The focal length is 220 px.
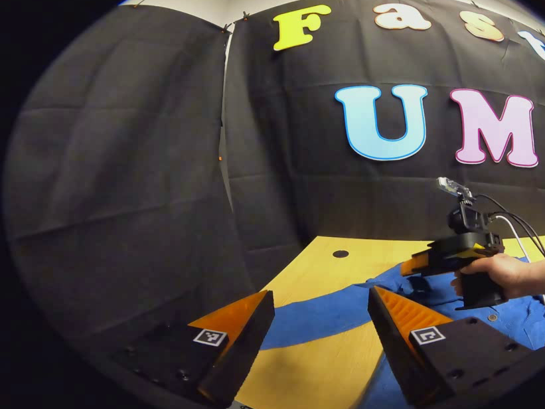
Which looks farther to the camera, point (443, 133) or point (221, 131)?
point (221, 131)

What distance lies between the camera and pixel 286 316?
410 mm

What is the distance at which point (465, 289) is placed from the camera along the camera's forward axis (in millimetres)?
187

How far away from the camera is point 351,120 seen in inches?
26.47

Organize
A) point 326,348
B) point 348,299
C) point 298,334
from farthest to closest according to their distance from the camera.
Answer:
point 348,299 → point 298,334 → point 326,348

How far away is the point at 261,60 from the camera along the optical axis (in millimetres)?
774

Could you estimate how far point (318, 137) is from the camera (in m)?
0.769

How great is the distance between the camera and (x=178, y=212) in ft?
2.433

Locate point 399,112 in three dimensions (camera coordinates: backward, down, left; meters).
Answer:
(-0.563, -0.364, -0.412)

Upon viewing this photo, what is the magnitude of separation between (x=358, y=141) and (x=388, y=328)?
0.731 m

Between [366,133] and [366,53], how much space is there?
14.66 inches

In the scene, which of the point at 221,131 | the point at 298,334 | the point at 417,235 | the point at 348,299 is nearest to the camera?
the point at 298,334

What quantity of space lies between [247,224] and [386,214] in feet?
1.953

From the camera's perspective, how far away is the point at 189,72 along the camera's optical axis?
0.694m

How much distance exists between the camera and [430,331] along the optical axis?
0.057 metres

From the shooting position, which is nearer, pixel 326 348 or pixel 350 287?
pixel 326 348

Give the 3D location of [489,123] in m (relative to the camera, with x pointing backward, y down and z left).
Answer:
(-0.363, -0.319, -0.687)

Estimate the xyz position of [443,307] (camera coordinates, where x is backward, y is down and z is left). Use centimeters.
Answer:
(-28.3, 25.5, -34.0)

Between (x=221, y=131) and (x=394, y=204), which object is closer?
(x=394, y=204)

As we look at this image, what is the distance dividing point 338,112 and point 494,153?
1.982 feet

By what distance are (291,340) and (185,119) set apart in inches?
34.31

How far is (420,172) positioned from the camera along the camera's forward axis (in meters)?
0.591

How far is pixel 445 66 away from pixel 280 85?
667 mm
